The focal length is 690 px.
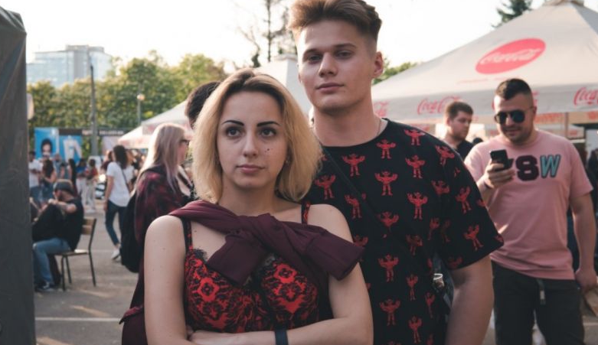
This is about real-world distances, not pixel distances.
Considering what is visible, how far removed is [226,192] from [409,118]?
19.3 feet

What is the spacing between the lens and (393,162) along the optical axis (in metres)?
2.30

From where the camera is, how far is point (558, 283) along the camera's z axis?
4150mm

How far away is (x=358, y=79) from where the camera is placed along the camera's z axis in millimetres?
2312

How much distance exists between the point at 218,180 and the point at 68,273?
27.3ft

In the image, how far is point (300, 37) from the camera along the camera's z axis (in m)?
2.40

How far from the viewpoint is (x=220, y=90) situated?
206 centimetres

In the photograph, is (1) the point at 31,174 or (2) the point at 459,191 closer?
(2) the point at 459,191

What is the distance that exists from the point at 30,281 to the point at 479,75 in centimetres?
553

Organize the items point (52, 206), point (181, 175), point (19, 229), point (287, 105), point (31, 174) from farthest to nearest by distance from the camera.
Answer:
point (31, 174)
point (52, 206)
point (181, 175)
point (19, 229)
point (287, 105)

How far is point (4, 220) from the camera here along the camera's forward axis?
149 inches

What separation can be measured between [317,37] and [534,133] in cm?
261

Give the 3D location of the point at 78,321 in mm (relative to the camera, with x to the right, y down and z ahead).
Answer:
(-2436, 1649, 7605)

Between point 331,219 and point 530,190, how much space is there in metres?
2.64

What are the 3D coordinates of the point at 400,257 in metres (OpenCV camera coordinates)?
(0.33, 0.28, 2.24)

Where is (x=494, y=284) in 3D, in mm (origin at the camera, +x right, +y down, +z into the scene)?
(1219, 698, 4337)

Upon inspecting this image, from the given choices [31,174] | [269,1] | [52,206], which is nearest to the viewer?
[52,206]

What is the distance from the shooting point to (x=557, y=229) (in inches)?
168

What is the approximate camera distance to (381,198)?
2.26 metres

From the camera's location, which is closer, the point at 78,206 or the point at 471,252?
the point at 471,252

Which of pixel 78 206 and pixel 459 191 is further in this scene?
pixel 78 206

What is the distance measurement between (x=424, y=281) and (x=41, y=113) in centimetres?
7160

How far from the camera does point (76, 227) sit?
388 inches
